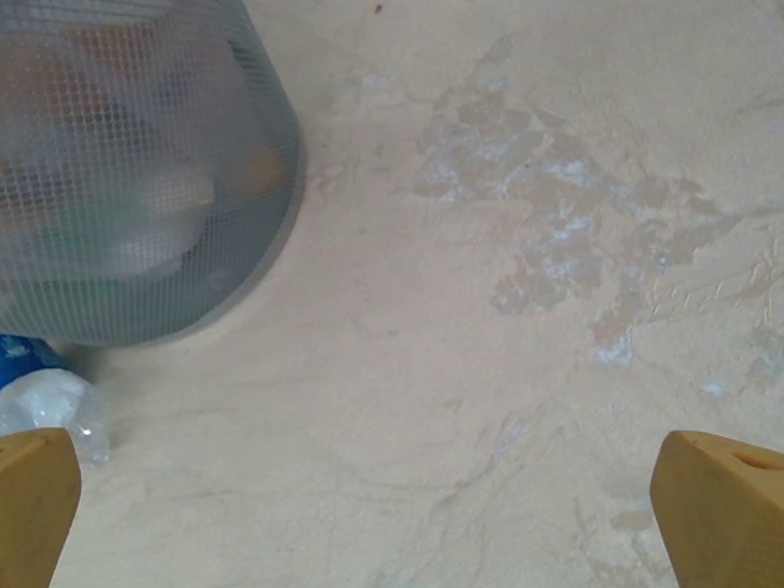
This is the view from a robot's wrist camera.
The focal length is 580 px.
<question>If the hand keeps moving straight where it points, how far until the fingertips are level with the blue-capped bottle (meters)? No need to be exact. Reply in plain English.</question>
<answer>Around 0.16 metres forward.</answer>
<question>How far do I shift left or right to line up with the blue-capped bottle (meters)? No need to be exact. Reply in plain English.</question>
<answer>Around 0.18 metres left.</answer>
